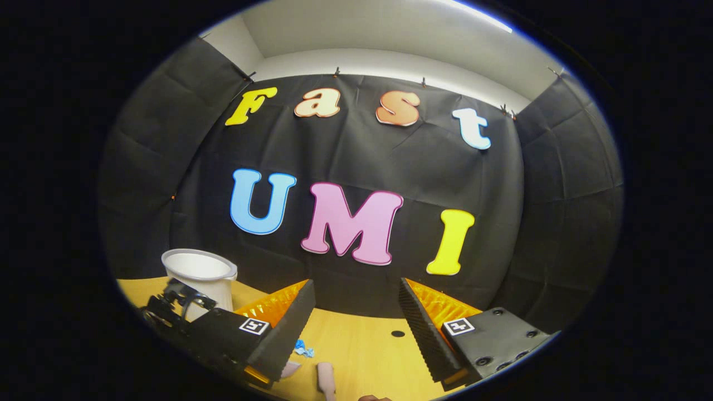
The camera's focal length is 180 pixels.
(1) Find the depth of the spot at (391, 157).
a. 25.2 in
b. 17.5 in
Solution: a.
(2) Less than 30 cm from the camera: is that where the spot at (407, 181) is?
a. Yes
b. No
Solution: b.
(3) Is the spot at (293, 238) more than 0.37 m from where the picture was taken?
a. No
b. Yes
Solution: b.
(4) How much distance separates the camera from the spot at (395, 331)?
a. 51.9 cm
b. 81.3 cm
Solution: a.
